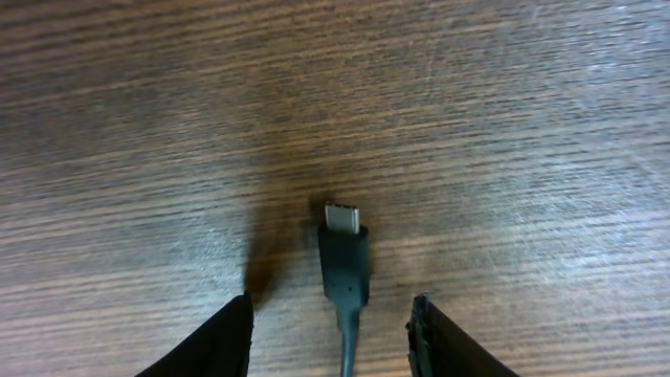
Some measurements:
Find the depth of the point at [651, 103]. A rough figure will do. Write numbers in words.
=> Seven centimetres
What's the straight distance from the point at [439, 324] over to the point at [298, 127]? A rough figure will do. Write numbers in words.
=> Five centimetres
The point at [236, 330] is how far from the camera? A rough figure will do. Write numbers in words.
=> Eight centimetres
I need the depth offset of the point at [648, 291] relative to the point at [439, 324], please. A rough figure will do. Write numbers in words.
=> Two centimetres
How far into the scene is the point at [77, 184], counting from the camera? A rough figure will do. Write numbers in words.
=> Eight centimetres
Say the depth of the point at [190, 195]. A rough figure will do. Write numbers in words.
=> Eight centimetres
